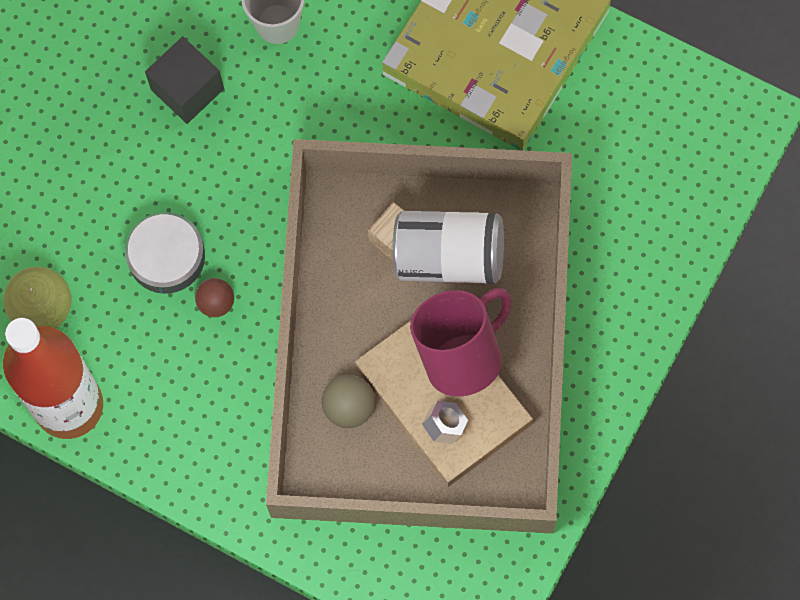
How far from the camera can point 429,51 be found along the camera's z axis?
2703mm

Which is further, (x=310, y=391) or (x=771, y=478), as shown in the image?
(x=771, y=478)

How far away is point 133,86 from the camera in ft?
8.99

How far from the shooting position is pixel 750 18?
11.212ft

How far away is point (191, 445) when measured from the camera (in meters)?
2.63

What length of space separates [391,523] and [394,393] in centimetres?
13.8

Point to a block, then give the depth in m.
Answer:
(184, 80), 2.680 m

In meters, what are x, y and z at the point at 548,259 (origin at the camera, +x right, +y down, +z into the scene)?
(0.162, -0.044, 2.674)

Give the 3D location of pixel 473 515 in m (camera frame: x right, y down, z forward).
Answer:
(0.076, 0.222, 2.527)

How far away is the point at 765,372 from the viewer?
129.16 inches

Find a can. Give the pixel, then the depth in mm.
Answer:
[165, 252], 2652 mm

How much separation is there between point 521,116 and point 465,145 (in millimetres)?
75

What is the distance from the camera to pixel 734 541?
10.565 ft

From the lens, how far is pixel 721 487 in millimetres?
3240

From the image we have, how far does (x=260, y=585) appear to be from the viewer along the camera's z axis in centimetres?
321.7

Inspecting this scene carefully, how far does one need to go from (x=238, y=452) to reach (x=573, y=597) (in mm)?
738

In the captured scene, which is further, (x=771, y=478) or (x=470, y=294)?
(x=771, y=478)

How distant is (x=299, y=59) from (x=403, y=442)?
1.491 feet
